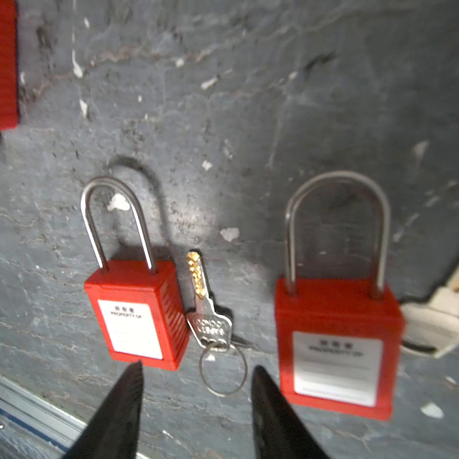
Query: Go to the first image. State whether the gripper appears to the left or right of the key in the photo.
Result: Left.
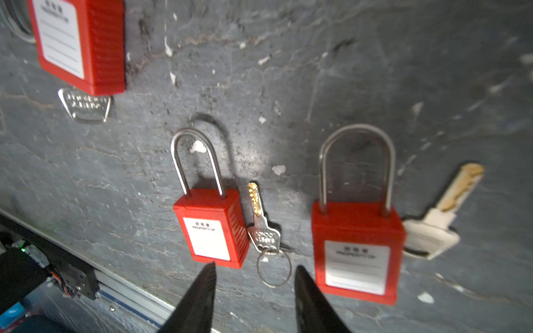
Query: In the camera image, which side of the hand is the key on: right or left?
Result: Right.
